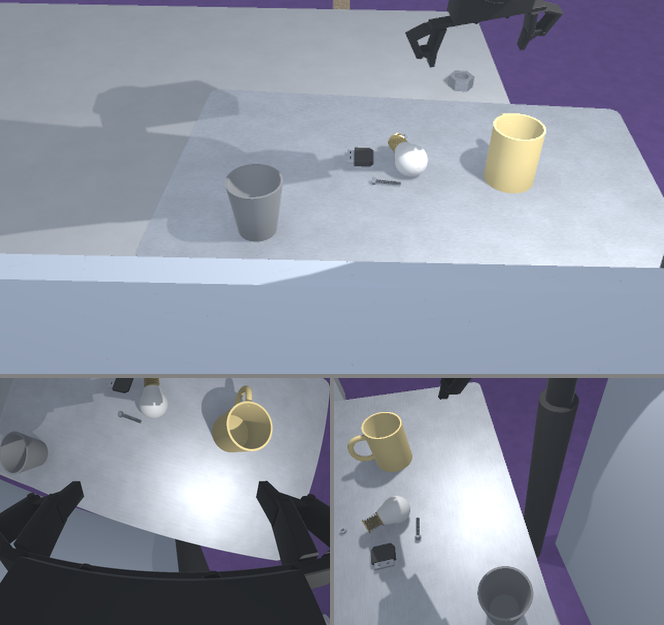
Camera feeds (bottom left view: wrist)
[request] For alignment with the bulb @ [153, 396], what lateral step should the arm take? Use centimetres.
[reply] Left 3.8 cm.
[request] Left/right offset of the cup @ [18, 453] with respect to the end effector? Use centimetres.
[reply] Left 29.6 cm.
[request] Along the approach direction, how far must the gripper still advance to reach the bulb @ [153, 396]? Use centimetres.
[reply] 21.2 cm.
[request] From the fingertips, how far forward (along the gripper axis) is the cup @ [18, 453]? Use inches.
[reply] 6.9 in.
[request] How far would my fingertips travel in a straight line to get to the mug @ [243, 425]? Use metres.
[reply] 0.277 m.
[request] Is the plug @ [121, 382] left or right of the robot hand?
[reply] Left.
